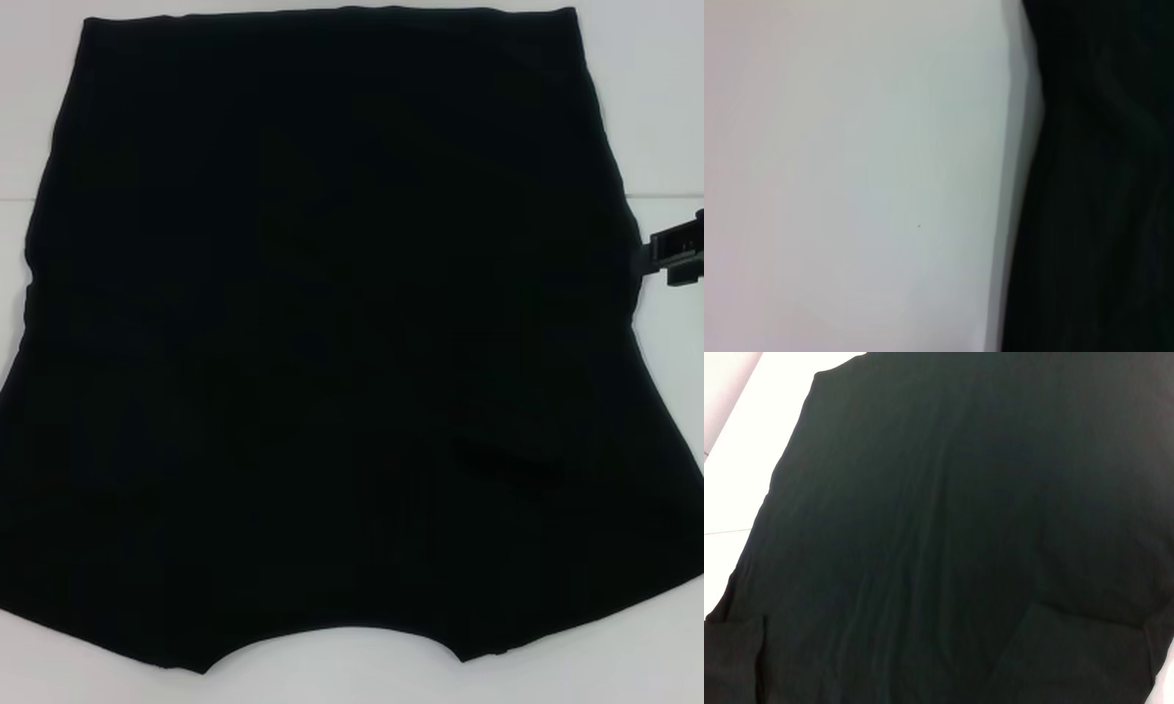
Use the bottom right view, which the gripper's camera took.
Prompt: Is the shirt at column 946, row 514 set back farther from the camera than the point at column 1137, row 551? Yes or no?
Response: Yes

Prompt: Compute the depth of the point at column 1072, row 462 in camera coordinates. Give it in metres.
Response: ~0.372 metres

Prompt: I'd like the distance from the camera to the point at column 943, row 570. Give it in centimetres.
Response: ~38.7 centimetres

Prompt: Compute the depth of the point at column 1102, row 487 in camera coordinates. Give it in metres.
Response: ~0.344 metres

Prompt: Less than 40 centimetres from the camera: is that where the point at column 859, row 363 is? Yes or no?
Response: No

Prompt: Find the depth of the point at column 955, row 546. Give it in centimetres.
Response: ~39.4 centimetres

